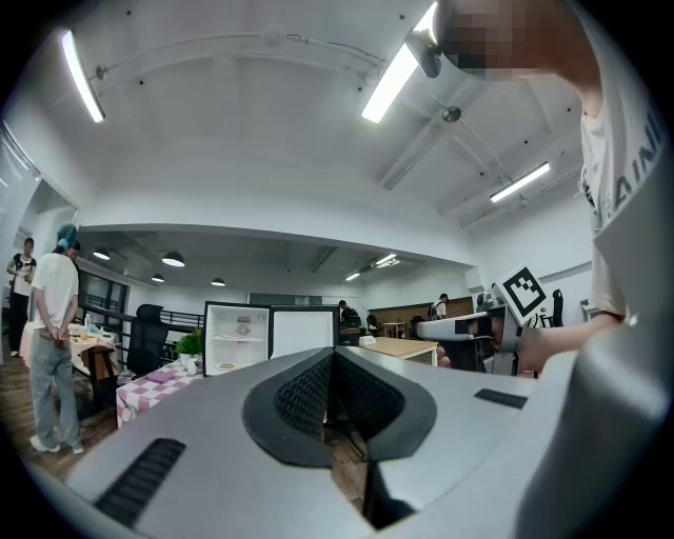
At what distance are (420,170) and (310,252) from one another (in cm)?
337.0

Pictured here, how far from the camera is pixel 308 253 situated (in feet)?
15.176

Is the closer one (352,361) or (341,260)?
(352,361)

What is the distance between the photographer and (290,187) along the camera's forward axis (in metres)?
2.116

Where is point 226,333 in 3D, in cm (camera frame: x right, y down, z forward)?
(-74.8, 44.3, 95.6)

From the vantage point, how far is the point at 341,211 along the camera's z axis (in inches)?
90.52

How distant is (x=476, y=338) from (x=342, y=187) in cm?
270.2

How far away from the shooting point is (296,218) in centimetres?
200.8

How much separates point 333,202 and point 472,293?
413.6 centimetres

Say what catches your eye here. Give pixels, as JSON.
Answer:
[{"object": "fridge", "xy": [253, 337]}]

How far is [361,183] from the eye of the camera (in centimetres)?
261.4

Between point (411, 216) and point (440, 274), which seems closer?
point (411, 216)

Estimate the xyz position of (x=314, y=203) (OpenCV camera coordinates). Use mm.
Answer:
(-275, -957, 2177)

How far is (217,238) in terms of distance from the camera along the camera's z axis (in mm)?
3485

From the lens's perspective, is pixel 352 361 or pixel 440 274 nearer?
pixel 352 361

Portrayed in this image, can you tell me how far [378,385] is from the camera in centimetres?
6.5

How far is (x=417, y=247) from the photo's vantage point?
104.29 inches

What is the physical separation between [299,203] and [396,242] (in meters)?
1.628
